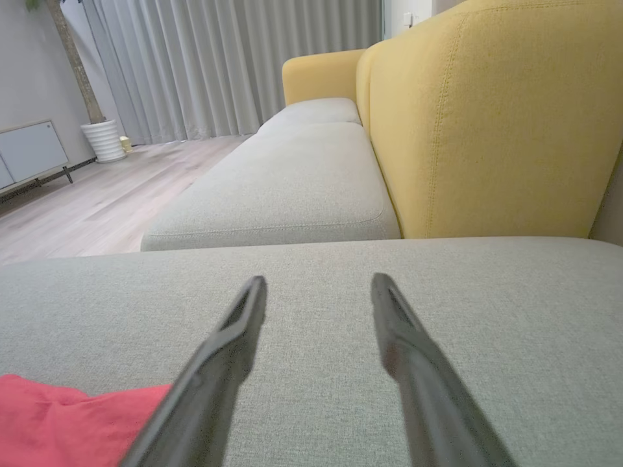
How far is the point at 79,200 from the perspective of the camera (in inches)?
85.59

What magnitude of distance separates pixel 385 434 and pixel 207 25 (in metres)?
4.085

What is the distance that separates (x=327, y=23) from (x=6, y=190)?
3.102m

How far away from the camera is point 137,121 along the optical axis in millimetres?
3929

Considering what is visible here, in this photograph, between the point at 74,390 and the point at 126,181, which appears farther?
the point at 126,181

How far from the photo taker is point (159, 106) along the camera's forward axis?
382.9 centimetres

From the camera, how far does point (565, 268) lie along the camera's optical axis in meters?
0.364

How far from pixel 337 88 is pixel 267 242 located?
2413mm

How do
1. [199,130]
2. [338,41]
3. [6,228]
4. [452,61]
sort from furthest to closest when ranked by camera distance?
[199,130] > [338,41] > [6,228] > [452,61]

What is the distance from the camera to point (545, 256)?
394 millimetres

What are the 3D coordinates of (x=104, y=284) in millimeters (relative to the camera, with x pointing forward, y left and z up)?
(429, 282, -70)

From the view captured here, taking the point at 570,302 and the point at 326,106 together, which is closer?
the point at 570,302

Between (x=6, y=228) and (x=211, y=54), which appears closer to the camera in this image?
(x=6, y=228)

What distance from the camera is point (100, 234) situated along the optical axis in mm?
1610

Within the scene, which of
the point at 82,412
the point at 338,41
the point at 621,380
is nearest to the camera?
the point at 82,412

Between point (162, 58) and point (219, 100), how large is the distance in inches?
28.36

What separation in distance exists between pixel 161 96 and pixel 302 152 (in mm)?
3502

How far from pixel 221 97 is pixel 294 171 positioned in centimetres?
332.0

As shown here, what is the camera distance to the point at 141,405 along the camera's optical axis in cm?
20.6

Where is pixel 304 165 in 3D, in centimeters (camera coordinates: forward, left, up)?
(89.0, 1.9, 18.4)

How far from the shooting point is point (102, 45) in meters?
3.576

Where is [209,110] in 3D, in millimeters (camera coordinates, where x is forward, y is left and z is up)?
(3798, 1177, 1411)

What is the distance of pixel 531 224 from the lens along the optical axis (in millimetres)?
533
